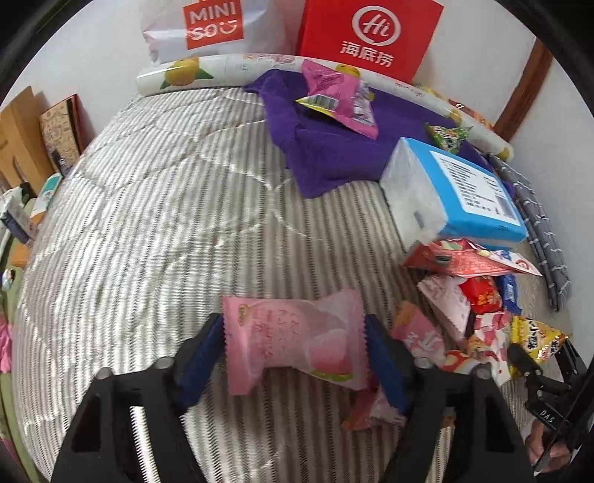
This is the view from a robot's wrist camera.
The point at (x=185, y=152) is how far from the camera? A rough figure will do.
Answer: 7 inches
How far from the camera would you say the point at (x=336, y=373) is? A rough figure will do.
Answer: 4 inches
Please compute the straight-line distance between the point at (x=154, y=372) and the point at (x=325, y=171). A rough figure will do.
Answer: 7 inches
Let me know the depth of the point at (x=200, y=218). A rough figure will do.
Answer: 6 inches
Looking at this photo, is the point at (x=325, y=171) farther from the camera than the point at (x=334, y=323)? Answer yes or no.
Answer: yes
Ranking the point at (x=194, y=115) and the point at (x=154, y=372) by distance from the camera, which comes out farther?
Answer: the point at (x=194, y=115)
